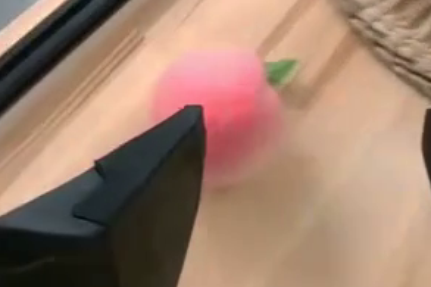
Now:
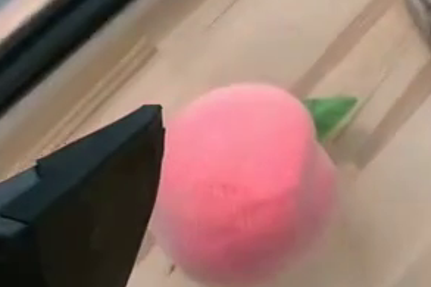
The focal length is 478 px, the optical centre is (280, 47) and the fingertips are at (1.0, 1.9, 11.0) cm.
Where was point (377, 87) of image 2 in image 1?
[311, 52]
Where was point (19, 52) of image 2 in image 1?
[33, 47]
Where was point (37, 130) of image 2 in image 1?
[53, 101]
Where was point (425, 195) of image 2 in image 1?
[351, 127]
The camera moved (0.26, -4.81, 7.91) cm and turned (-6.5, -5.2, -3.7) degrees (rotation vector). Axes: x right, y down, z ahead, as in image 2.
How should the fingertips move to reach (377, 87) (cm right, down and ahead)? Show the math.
In image 1: (311, 52)
Lens distortion: small
Without the rotation = (311, 52) rotated by (6.5, 5.2, 3.7) degrees = (357, 1)
Shift in y = 1 − 87 = -86 px
Pixels from centre = 1 − 47 = -46 px
Depth = (focal length × move down − pixels from centre × move ahead) ÷ shift = (478 × (-4.81) − (-46) × 7.91) ÷ (-86) = (-2299.18 − (-363.86)) ÷ (-86) = -1935.32 ÷ (-86) = 22.5 cm
Right of the camera = (x − centre x) × depth ÷ focal length = (377 − 280) × 22.5 ÷ 478 = 4.6 cm
Down from the camera = (y − centre y) × depth ÷ focal length = (87 − 47) × 22.5 ÷ 478 = 1.9 cm
Offset = (right, down, depth) − fingertips = (4.6, 1.9, 22.5) − (1.0, 1.9, 11.0) = (3.6, 0.0, 11.5) cm
Would closing now pinch that exact spot? no
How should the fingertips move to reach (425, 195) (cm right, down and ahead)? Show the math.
In image 1: (351, 127)
Lens distortion: small
Without the rotation = (351, 127) rotated by (6.5, 5.2, 3.7) degrees = (391, 79)
Shift in y = 79 − 195 = -116 px
Pixels from centre = 79 − 47 = 32 px
Depth = (focal length × move down − pixels from centre × move ahead) ÷ shift = (478 × (-4.81) − 32 × 7.91) ÷ (-116) = (-2299.18 − 253.12) ÷ (-116) = -2552.3 ÷ (-116) = 22.0 cm
Right of the camera = (x − centre x) × depth ÷ focal length = (425 − 280) × 22.0 ÷ 478 = 6.7 cm
Down from the camera = (y − centre y) × depth ÷ focal length = (195 − 47) × 22.0 ÷ 478 = 6.8 cm
Offset = (right, down, depth) − fingertips = (6.7, 6.8, 22.0) − (1.0, 1.9, 11.0) = (5.7, 4.9, 11.0) cm
Would closing now pinch that exact spot? no
